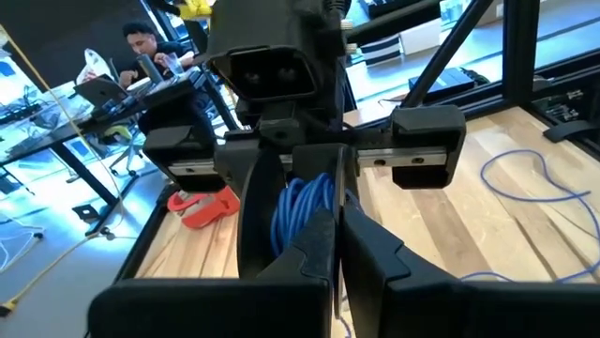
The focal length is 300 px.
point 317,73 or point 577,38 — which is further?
point 577,38

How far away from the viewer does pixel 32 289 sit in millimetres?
2156

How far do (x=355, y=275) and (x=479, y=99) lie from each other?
1.943 feet

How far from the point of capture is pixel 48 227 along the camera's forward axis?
9.544 ft

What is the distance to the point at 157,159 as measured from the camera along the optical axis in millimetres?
191

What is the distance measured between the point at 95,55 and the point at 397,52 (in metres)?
2.850

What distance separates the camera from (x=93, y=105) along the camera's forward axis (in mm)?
2126

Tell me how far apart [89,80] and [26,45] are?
62.30 inches

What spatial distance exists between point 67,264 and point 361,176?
8.686ft

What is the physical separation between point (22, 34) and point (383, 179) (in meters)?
3.829

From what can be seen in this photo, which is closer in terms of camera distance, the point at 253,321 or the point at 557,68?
the point at 253,321

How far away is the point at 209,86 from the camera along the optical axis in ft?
6.711

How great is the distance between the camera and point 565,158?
0.402 metres

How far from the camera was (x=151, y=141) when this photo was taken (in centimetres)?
18.2

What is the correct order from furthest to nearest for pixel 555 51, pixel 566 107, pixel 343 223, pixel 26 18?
1. pixel 26 18
2. pixel 555 51
3. pixel 566 107
4. pixel 343 223

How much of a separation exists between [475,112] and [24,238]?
383.0 centimetres

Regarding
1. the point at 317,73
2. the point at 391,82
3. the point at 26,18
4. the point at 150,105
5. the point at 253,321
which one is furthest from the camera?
the point at 26,18

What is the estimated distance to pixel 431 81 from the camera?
0.509 metres

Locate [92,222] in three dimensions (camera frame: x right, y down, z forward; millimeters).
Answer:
(-1831, 443, 2616)

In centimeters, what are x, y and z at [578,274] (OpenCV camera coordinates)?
(26.8, 10.0, 29.2)

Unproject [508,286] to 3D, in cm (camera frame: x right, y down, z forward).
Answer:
(2.4, 1.3, 3.4)

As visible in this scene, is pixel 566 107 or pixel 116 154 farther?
pixel 116 154

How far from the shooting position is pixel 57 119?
2212 millimetres
